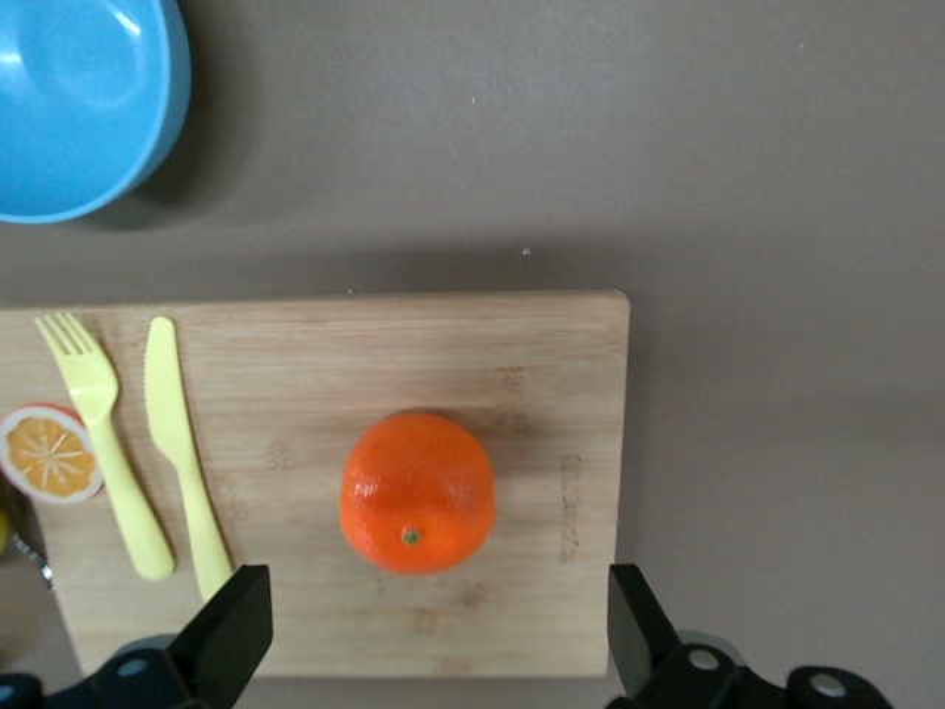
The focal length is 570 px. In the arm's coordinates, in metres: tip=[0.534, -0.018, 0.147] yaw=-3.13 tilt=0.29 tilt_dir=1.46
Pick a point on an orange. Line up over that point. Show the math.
Orange: pixel (418, 483)
Spot straight below the gripper: (465, 387)
Error right in the picture ≈ -0.018 m
Error up in the picture ≈ -0.022 m
Picture right, in the arm's axes = (cos(yaw), sin(yaw)) = (cos(-3.13), sin(-3.13)) = (-1.000, -0.012)
Picture up, in the arm's axes = (-sin(yaw), cos(yaw)) = (0.012, -1.000)
Move = error right × picture right + error up × picture up = -0.018 × (-1.000, -0.012) + (-0.022) × (0.012, -1.000) = (0.018, 0.022) m
Goal = tip + move = (0.534, -0.018) + (0.018, 0.022) = (0.552, 0.004) m
Distance to move = √(0.018² + 0.022²) = 0.028 m
Already lined up (within 0.02 m)? 0.028 ≥ 0.02, so no
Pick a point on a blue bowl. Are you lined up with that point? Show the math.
Blue bowl: pixel (93, 70)
Spot straight below the gripper: (465, 387)
Error right in the picture ≈ -0.161 m
Error up in the picture ≈ 0.149 m
Picture right, in the arm's axes = (cos(yaw), sin(yaw)) = (cos(-3.13), sin(-3.13)) = (-1.000, -0.012)
Picture up, in the arm's axes = (-sin(yaw), cos(yaw)) = (0.012, -1.000)
Move = error right × picture right + error up × picture up = -0.161 × (-1.000, -0.012) + 0.149 × (0.012, -1.000) = (0.163, -0.147) m
Goal = tip + move = (0.534, -0.018) + (0.163, -0.147) = (0.697, -0.165) m
Distance to move = √(0.163² + (-0.147)²) = 0.219 m
Lined up (within 0.02 m)? 0.219 ≥ 0.02, so no
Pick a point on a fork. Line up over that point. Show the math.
Fork: pixel (86, 370)
Spot straight below the gripper: (465, 387)
Error right in the picture ≈ -0.190 m
Error up in the picture ≈ 0.013 m
Picture right, in the arm's axes = (cos(yaw), sin(yaw)) = (cos(-3.13), sin(-3.13)) = (-1.000, -0.012)
Picture up, in the arm's axes = (-sin(yaw), cos(yaw)) = (0.012, -1.000)
Move = error right × picture right + error up × picture up = -0.190 × (-1.000, -0.012) + 0.013 × (0.012, -1.000) = (0.190, -0.011) m
Goal = tip + move = (0.534, -0.018) + (0.190, -0.011) = (0.724, -0.029) m
Distance to move = √(0.190² + (-0.011)²) = 0.190 m
Already lined up (within 0.02 m)? 0.190 ≥ 0.02, so no
